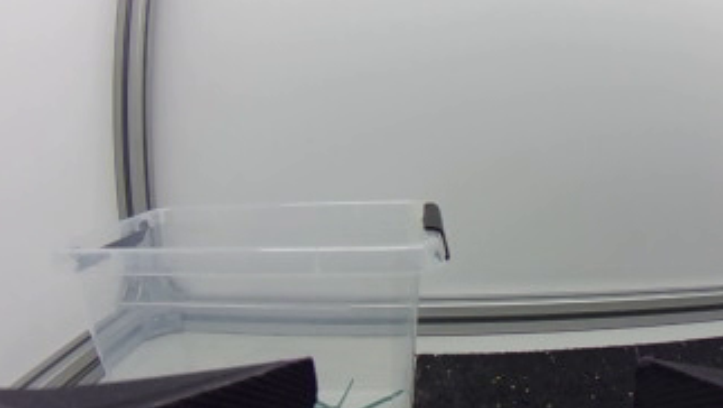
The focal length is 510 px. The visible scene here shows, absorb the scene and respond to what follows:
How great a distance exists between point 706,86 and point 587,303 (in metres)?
0.332

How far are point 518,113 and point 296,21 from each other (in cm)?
29.4

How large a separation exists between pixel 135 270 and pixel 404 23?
0.420 metres

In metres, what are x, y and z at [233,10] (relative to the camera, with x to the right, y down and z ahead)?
(-0.171, -0.244, 0.605)

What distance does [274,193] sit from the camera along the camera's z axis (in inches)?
25.05

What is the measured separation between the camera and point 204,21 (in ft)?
2.007

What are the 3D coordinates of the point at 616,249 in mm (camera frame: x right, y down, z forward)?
(325, 57, 590)

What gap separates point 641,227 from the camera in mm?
581

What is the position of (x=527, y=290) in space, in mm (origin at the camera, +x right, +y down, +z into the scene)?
(208, 109, 610)

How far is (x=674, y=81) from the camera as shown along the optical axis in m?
0.546

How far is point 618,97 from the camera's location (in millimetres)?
561

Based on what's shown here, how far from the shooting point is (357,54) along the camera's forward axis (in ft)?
1.954

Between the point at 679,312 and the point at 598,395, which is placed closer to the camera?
the point at 598,395

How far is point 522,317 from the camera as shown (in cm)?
57.8

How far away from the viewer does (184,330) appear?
33.0 centimetres

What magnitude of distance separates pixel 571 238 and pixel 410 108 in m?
0.258

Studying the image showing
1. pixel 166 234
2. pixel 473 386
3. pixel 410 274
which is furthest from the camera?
pixel 166 234

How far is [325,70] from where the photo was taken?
60.3cm

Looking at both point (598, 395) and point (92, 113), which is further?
point (92, 113)

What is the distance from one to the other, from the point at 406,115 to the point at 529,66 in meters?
0.160

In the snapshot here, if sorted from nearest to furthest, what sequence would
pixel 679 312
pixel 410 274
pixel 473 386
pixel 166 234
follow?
pixel 410 274
pixel 473 386
pixel 166 234
pixel 679 312

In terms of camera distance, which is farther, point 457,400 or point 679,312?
point 679,312

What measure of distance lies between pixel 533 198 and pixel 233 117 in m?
0.389
